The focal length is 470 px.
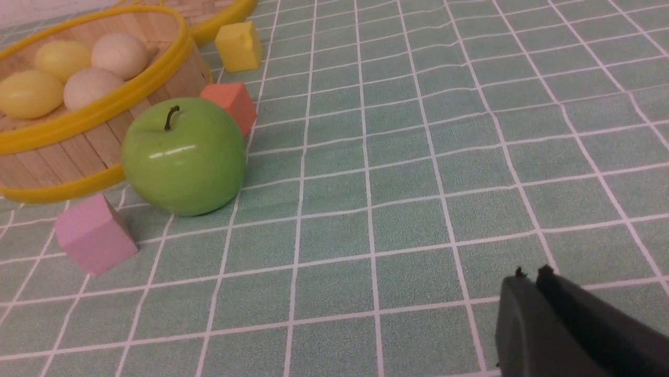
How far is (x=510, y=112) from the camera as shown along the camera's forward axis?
35.4cm

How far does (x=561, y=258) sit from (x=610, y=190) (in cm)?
6.2

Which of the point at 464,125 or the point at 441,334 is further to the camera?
the point at 464,125

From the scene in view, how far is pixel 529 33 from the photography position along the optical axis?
43.3 centimetres

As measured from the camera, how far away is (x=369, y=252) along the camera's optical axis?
28.8cm

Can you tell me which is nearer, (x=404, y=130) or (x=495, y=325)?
(x=495, y=325)

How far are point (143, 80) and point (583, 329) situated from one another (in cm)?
38.0

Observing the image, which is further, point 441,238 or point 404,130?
point 404,130

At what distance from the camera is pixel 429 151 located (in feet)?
1.122

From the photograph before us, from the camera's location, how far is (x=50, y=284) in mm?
339

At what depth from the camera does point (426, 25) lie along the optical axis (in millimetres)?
483

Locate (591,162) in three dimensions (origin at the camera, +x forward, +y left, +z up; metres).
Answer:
(0.301, -0.156, 0.022)

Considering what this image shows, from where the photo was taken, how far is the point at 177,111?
1.060 ft

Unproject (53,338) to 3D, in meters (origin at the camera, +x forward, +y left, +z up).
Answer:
(0.304, 0.186, -0.090)

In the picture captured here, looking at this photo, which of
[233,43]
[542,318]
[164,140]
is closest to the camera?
[542,318]

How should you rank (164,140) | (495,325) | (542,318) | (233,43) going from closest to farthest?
(542,318) → (495,325) → (164,140) → (233,43)

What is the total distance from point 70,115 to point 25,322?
0.149 meters

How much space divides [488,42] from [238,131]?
0.249 metres

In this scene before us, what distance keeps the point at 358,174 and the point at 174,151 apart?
0.412 feet

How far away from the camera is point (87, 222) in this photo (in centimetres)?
32.0

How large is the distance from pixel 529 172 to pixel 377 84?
171 mm

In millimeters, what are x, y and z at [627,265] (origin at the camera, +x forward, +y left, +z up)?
(244, -145, -35)

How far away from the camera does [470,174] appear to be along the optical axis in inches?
12.43
